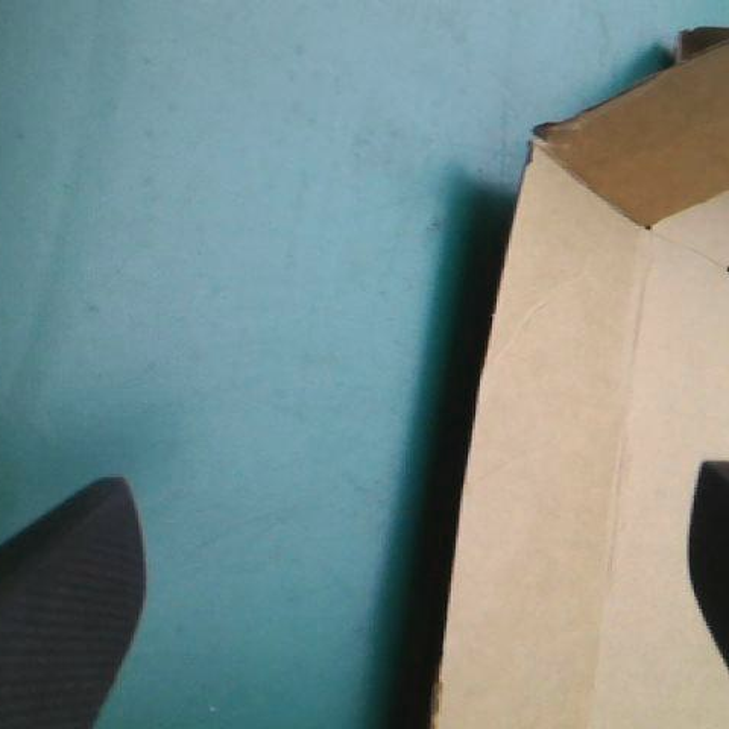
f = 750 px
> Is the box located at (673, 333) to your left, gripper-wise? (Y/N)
N.
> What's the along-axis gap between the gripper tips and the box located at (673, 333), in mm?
228mm.
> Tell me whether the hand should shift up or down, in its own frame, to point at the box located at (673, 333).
Down.
